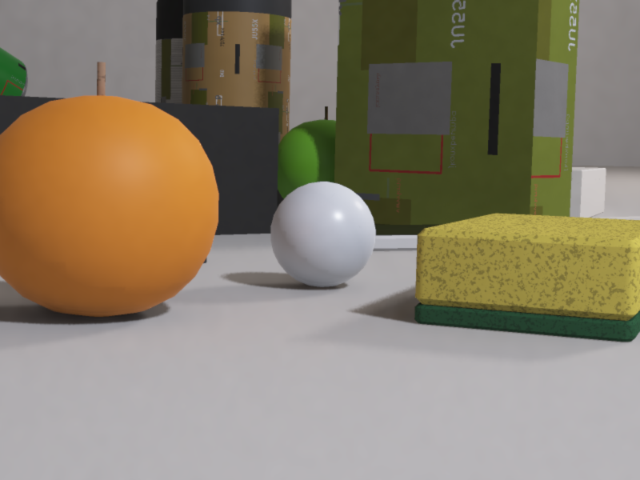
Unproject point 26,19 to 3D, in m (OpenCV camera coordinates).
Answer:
(-0.929, -0.699, 3.415)

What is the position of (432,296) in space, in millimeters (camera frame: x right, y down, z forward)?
(34, 17, 326)

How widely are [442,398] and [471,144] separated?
1.561ft

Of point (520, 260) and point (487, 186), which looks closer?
point (520, 260)

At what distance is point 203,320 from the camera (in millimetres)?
326

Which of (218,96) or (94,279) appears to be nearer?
(94,279)

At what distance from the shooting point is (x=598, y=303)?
0.307 meters

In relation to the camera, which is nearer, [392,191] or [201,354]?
[201,354]

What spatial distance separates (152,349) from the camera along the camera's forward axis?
0.915 ft

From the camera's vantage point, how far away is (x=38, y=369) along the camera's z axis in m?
0.251

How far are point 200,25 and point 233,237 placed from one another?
0.937ft

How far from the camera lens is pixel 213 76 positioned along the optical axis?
0.842m

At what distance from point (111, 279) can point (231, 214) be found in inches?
13.01

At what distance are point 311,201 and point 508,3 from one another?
33.2cm

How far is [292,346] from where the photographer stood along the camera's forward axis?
11.29 inches

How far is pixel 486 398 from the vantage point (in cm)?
23.3

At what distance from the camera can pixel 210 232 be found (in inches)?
12.70

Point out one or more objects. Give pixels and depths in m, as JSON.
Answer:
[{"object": "ball", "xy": [322, 234], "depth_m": 0.388}]
